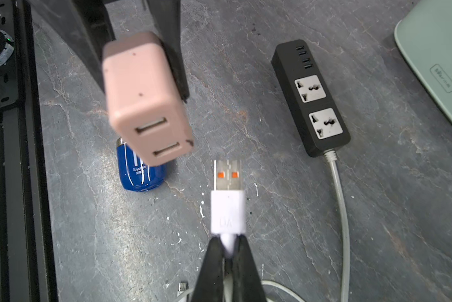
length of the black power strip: 6.1 inches
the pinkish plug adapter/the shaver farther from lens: the shaver
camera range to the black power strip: 11.5 inches
